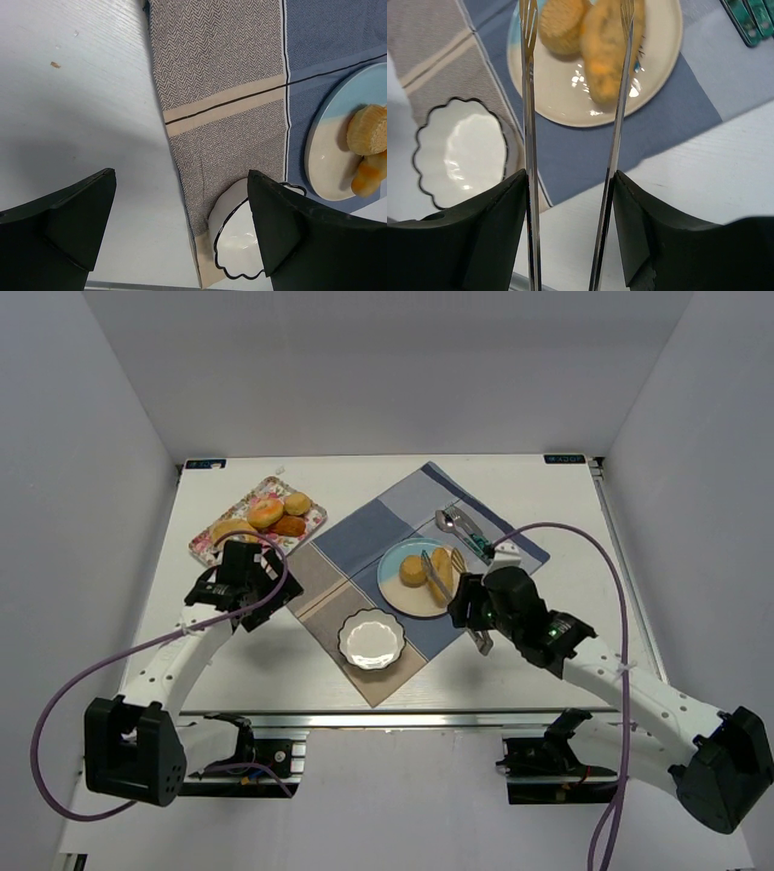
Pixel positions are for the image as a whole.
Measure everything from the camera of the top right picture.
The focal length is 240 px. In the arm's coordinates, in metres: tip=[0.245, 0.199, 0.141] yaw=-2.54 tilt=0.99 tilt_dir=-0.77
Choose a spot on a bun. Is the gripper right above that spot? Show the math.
Bun: pixel (562, 23)
Going straight down, the gripper lands at: (607, 171)
Error right in the image ≈ -0.039 m
Error up in the image ≈ 0.153 m
Image right, in the arm's axes = (cos(yaw), sin(yaw)) = (cos(-2.54), sin(-2.54)) = (-0.824, -0.566)
Image up, in the arm's axes = (-sin(yaw), cos(yaw)) = (0.566, -0.824)
Move = error right · image right + error up · image up = -0.039 · (-0.824, -0.566) + 0.153 · (0.566, -0.824) = (0.119, -0.104) m
Target = tip + move = (0.245, 0.199) + (0.119, -0.104) = (0.364, 0.095) m
Length of the move = √(0.119² + (-0.104)²) = 0.158 m
Lined up (within 0.02 m)? 0.158 ≥ 0.02, so no
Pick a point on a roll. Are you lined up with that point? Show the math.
Roll: pixel (607, 54)
Going straight down, the gripper lands at: (607, 171)
Error right in the image ≈ 0.008 m
Error up in the image ≈ 0.114 m
Image right, in the arm's axes = (cos(yaw), sin(yaw)) = (cos(-2.54), sin(-2.54)) = (-0.824, -0.566)
Image up, in the arm's axes = (-sin(yaw), cos(yaw)) = (0.566, -0.824)
Move = error right · image right + error up · image up = 0.008 · (-0.824, -0.566) + 0.114 · (0.566, -0.824) = (0.058, -0.098) m
Target = tip + move = (0.245, 0.199) + (0.058, -0.098) = (0.303, 0.101) m
Length of the move = √(0.058² + (-0.098)²) = 0.114 m
Lined up (within 0.02 m)? 0.114 ≥ 0.02, so no
